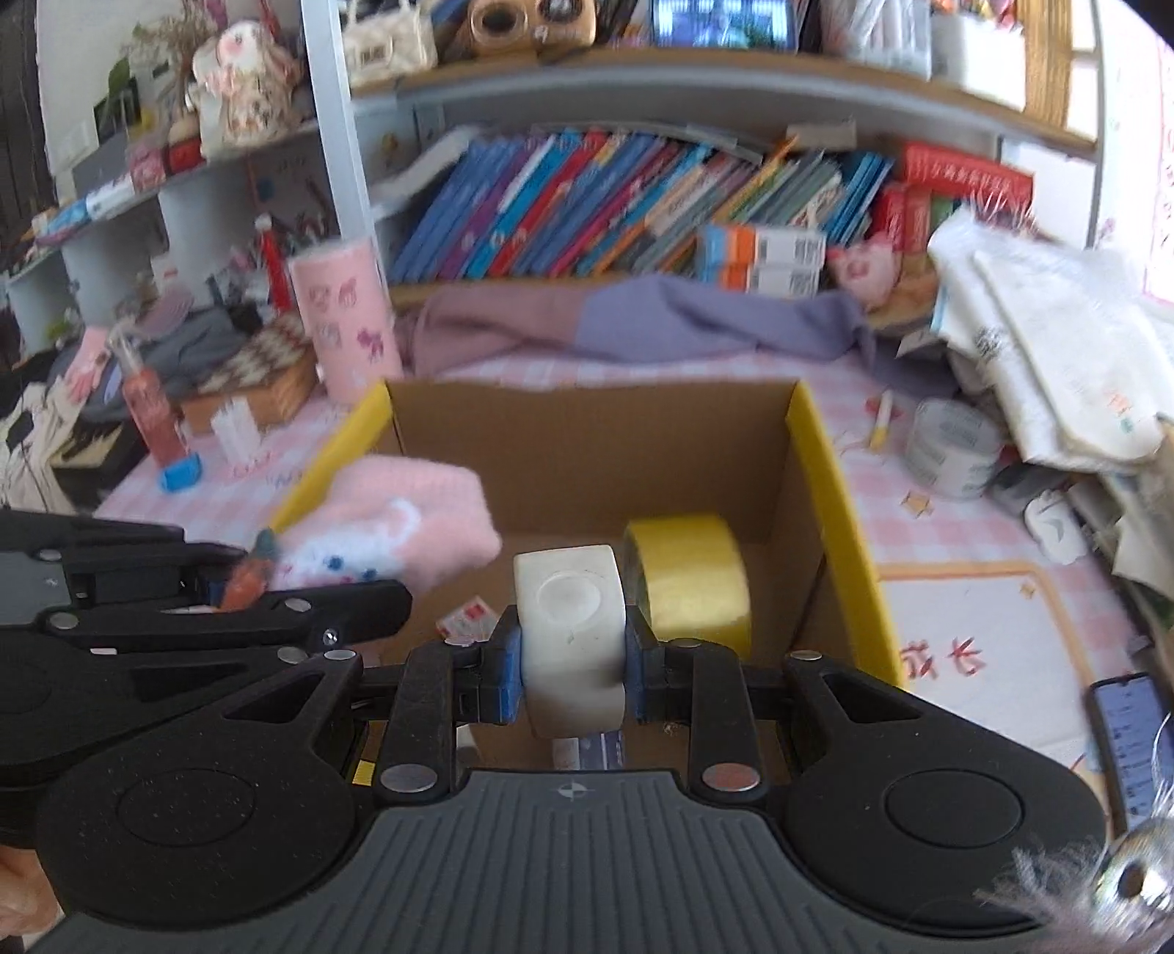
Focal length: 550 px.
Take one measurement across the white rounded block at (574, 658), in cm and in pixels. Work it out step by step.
Real size ≈ 4.9 cm
Edge pixels: (565, 548), (582, 737)
Apparent size = √((582 - 565)² + (737 - 548)²) = 190 px
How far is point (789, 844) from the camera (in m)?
0.045
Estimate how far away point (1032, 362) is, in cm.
32.4
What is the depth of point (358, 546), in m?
0.155
